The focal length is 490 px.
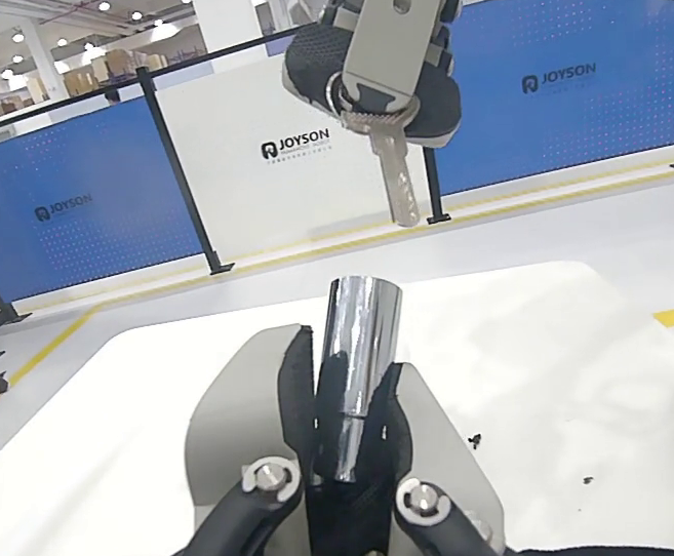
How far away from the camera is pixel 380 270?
100.16 inches

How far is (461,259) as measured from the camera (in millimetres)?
2405

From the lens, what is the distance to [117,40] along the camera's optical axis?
562.2 cm

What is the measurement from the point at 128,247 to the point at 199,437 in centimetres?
345.0

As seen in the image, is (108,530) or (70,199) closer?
(108,530)

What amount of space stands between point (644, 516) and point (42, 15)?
6691 mm

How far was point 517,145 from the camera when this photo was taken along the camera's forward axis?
2.932 metres

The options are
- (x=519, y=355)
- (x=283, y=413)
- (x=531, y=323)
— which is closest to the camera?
(x=283, y=413)

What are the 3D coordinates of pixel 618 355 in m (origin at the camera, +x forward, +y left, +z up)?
(0.377, -0.224, -0.059)

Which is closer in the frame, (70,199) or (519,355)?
(519,355)

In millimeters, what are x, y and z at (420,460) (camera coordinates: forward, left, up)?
(93, -16, -36)

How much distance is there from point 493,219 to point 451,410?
8.939 feet

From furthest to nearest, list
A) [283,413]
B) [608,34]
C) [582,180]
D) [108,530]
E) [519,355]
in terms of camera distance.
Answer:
1. [582,180]
2. [608,34]
3. [519,355]
4. [108,530]
5. [283,413]

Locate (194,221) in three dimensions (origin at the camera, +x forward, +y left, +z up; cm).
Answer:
(318.4, 88.2, 34.5)

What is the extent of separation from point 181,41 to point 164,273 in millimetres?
3220

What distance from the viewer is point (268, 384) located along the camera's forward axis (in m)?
0.096

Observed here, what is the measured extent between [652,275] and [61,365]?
263.3cm

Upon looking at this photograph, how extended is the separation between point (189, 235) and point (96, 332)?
850 millimetres

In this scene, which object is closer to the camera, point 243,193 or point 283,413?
point 283,413

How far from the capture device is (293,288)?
8.510 feet

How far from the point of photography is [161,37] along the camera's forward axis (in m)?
5.497

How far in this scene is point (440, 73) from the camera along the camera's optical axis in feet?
0.552

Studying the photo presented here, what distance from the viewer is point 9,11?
5.146 meters
